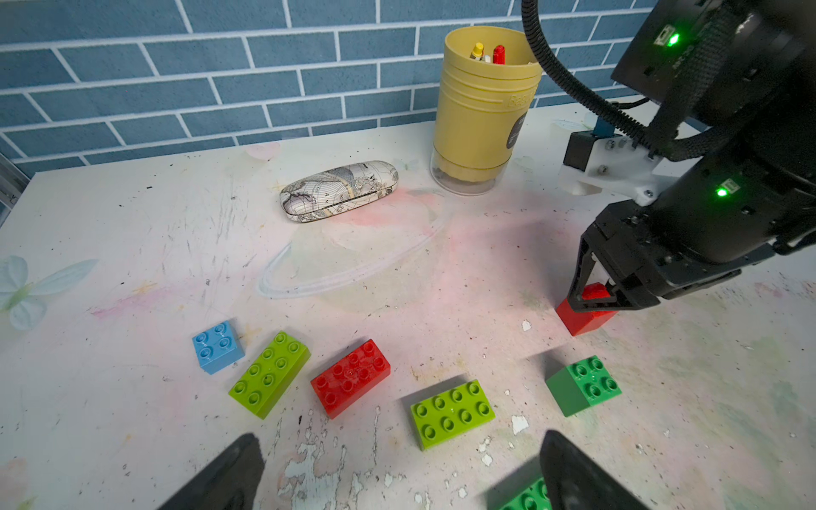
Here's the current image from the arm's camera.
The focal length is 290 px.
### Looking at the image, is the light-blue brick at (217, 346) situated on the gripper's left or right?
Left, as far as I can tell.

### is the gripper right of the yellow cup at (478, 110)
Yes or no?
No

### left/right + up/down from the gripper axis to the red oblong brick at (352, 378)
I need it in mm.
In gripper coordinates, pointing the fingers straight at the red oblong brick at (352, 378) calls for a shift of 41 millimetres left and 101 millimetres down.

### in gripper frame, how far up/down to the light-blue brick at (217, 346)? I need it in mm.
The gripper's vertical error to the light-blue brick at (217, 346), expressed in its own frame, is 85 millimetres down.

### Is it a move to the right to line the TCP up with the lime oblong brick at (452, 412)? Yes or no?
Yes

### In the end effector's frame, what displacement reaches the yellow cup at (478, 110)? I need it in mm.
The hand-frame displacement from the fingertips to the yellow cup at (478, 110) is 89 millimetres right, 96 millimetres up and 301 millimetres forward.

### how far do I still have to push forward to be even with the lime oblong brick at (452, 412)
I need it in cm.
Looks like 9.9 centimetres.

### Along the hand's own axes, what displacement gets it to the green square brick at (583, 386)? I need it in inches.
It's 6.0 inches right, 3.8 inches down and 4.2 inches forward.

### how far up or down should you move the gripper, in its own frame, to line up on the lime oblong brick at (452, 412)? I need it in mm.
The up/down offset of the lime oblong brick at (452, 412) from the tool axis, in gripper coordinates, is 114 millimetres down.

